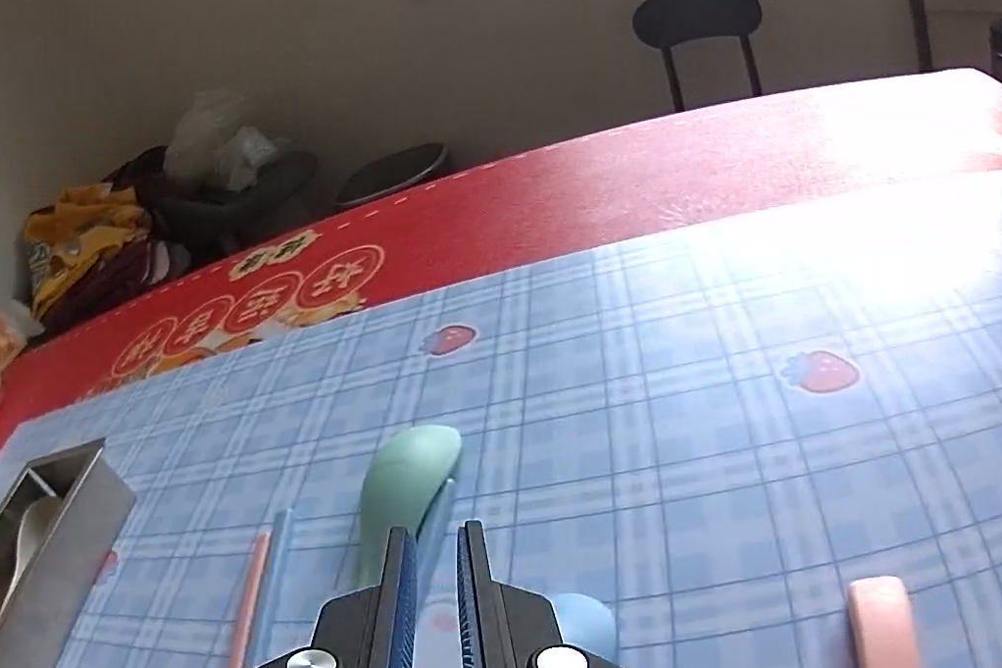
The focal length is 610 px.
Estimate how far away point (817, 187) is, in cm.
27.9
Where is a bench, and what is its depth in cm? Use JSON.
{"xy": [833, 460], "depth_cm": 16.4}
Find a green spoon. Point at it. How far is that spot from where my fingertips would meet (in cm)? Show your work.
Where the fingertips would meet: pixel (435, 571), depth ≈ 12.9 cm
Green spoon: pixel (406, 479), depth ≈ 22.0 cm
Forward = object depth - fingertip depth = 22.0 - 12.9 = 9.1 cm
Right of the fingertips ≈ -1.0 cm
Down from the fingertips ≈ -0.9 cm
Total distance = √(forward² + right² + down²) = √(9.1² + (-1.0)² + (-0.9)²) = 9.2 cm
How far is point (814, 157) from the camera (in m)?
0.302
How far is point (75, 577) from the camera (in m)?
0.263
